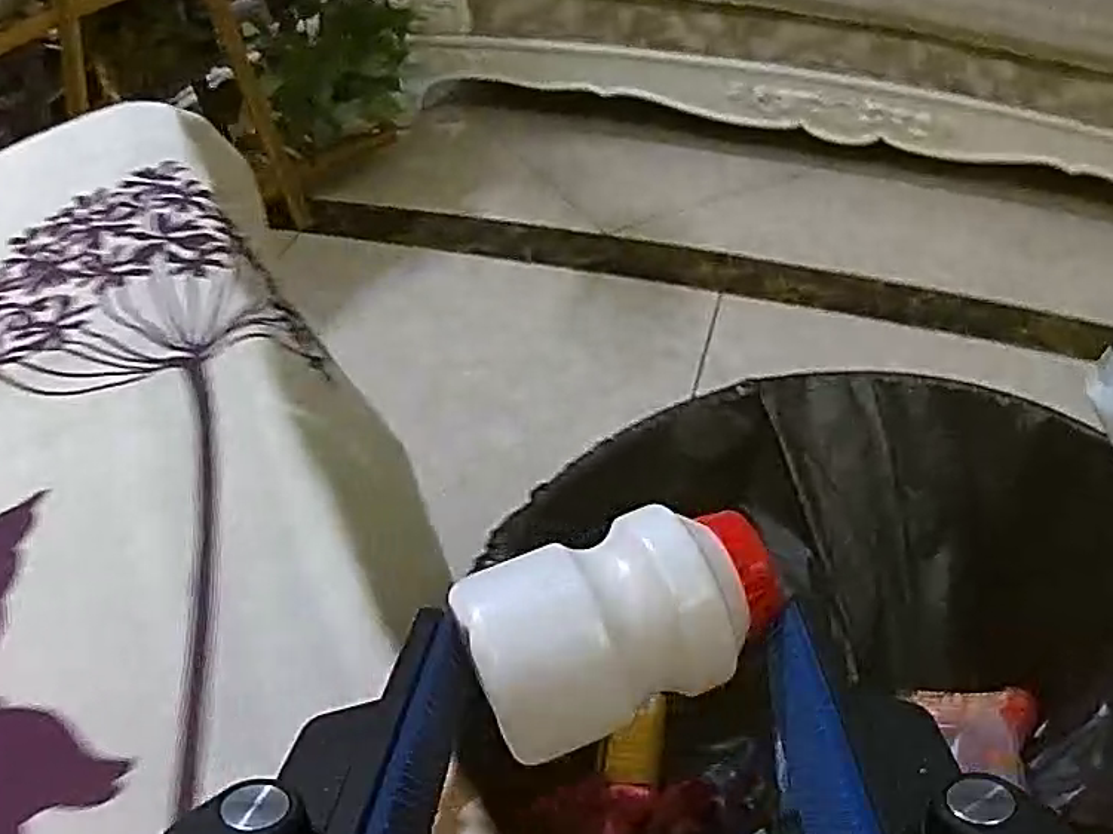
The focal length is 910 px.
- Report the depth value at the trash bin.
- About 33.2 cm.
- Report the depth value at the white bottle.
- About 10.7 cm.
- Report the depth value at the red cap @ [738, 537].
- About 11.7 cm.
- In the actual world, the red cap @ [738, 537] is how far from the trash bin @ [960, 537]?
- About 24.7 cm.
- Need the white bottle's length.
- About 4.0 cm.
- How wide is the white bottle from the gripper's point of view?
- About 2.0 cm.
